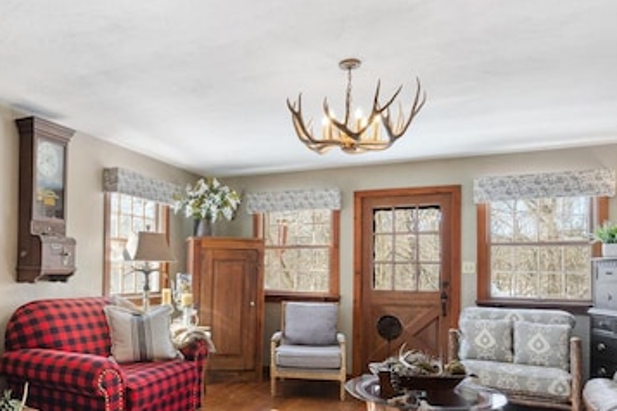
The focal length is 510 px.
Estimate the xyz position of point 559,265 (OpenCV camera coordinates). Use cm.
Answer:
(227, 58, 513)

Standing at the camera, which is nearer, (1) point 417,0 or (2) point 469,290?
(1) point 417,0

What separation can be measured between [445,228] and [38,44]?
4.13 meters

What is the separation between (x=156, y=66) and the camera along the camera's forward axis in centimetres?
289

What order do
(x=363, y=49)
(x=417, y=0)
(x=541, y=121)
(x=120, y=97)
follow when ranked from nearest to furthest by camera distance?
(x=417, y=0), (x=363, y=49), (x=120, y=97), (x=541, y=121)

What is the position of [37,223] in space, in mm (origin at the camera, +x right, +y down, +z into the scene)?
(-1989, 127, 3495)

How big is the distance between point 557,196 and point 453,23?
2.99m

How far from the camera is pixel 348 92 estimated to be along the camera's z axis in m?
3.31

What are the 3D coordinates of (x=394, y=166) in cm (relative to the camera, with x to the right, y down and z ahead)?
(86, -38, 564)

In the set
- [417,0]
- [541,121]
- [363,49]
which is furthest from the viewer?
[541,121]

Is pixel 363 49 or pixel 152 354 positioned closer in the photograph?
pixel 363 49

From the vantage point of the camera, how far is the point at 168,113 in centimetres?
374

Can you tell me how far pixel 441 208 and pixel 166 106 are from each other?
3.10 m

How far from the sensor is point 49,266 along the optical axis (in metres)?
3.47

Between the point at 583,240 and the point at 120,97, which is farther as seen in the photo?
the point at 583,240

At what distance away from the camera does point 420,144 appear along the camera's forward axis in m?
4.83

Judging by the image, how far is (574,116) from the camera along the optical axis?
420 cm

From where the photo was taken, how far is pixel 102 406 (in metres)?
2.84

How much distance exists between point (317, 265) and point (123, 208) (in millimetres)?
2264

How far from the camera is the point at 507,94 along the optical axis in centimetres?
363

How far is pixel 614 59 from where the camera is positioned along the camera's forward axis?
10.3 feet

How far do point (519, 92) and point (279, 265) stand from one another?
3.20m

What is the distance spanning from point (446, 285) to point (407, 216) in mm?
815
